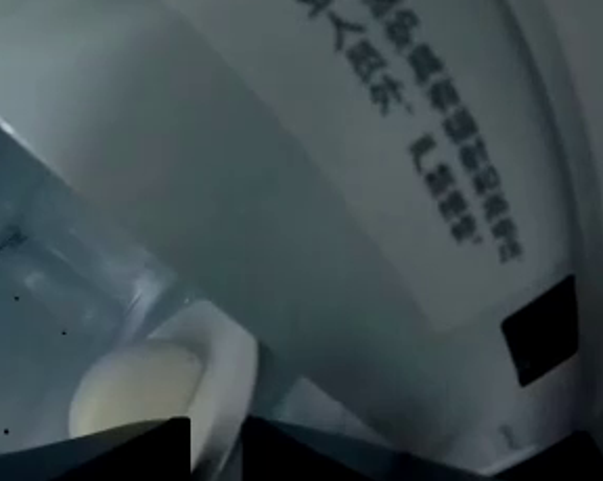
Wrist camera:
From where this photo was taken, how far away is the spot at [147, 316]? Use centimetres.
Approx. 27.6 cm.
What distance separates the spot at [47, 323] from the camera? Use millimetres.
Approx. 259 mm.
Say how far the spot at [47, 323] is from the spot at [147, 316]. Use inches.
Approx. 4.8 in.
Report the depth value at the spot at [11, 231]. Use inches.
Approx. 9.9 in.
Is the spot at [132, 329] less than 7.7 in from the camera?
No.
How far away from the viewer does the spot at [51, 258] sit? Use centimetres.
Approx. 29.1 cm.
